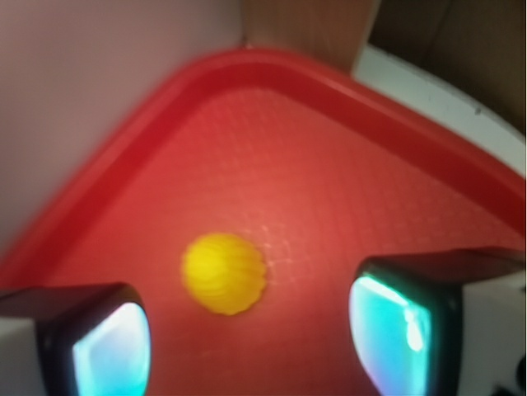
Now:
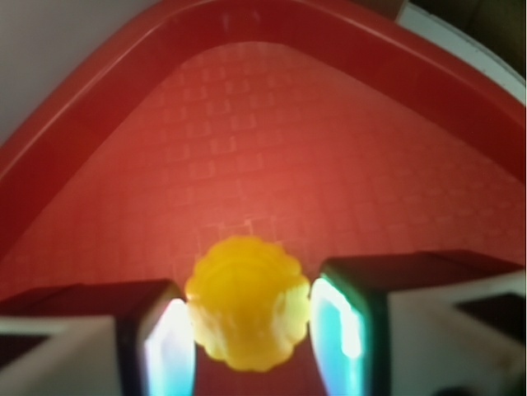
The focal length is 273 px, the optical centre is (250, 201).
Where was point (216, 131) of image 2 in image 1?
[225, 155]
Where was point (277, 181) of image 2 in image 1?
[265, 190]
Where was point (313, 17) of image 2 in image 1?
[292, 73]
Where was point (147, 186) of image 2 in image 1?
[178, 193]
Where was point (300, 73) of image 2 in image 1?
[284, 112]
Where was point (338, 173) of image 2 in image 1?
[308, 184]
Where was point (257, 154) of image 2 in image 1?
[252, 171]
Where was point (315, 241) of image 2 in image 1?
[290, 230]
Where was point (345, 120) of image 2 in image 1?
[315, 146]
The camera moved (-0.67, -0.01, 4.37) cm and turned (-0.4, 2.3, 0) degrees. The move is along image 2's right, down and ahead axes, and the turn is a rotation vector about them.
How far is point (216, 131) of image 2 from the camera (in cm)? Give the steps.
Match in image 1: (225, 155)
Lens distortion: small
Corrected for the turn = (225, 155) rotated by (0.4, -2.3, 0) degrees = (214, 153)
Disparity in y = 153 - 131 = 22 px
Pixels from centre = 153 - 201 = -48 px
Depth = (focal length · move down - pixels from centre · move ahead) / disparity = (273 · (-0.01) - (-48) · 4.37) / 22 = (-2.73 - (-209.76)) / 22 = 207.03 / 22 = 9.4 cm
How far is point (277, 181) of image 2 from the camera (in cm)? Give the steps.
Match in image 1: (265, 190)
Lens distortion: small
Corrected for the turn = (265, 190) rotated by (0.4, -2.3, 0) degrees = (254, 188)
Disparity in x = 254 - 277 = -23 px
Pixels from centre = 254 - 250 = 4 px
Depth = (focal length · move right - pixels from centre · move ahead) / disparity = (273 · (-0.67) - 4 · 4.37) / (-23) = (-182.91 - 17.48) / (-23) = -200.39 / (-23) = 8.7 cm
